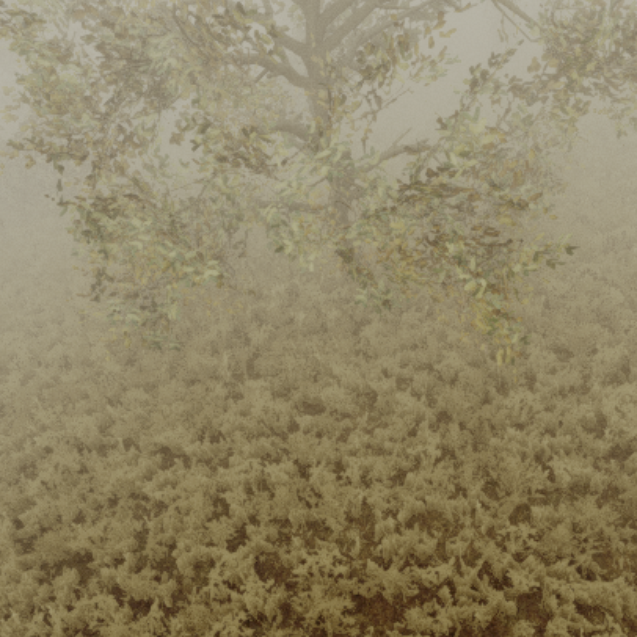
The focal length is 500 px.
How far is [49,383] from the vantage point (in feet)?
35.6

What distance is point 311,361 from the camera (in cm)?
988

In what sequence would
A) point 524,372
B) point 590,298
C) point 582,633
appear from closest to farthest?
1. point 582,633
2. point 524,372
3. point 590,298

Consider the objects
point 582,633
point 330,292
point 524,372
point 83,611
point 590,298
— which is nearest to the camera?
point 582,633

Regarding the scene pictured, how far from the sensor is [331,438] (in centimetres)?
809

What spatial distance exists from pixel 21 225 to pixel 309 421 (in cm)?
1542

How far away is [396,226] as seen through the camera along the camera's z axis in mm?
6349

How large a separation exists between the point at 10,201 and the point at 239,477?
1738cm

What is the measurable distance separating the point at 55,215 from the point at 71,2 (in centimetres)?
1041

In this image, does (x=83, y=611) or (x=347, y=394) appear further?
(x=347, y=394)

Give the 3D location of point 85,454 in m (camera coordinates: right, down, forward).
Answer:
(-4.15, 2.45, 8.77)

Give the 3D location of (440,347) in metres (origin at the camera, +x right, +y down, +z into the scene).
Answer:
(2.33, 0.60, 9.64)

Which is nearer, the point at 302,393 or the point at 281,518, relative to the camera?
the point at 281,518

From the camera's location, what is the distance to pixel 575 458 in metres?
7.00

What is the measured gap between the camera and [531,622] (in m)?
5.74

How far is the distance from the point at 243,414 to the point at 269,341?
6.02 ft

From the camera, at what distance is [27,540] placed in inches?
305

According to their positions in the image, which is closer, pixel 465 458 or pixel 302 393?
pixel 465 458

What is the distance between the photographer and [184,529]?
23.9ft

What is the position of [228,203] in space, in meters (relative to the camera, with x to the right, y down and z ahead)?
(-1.55, -1.93, 8.73)

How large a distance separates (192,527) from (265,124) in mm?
5726

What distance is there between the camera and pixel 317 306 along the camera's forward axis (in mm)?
11525

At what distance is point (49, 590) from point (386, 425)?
5678 mm
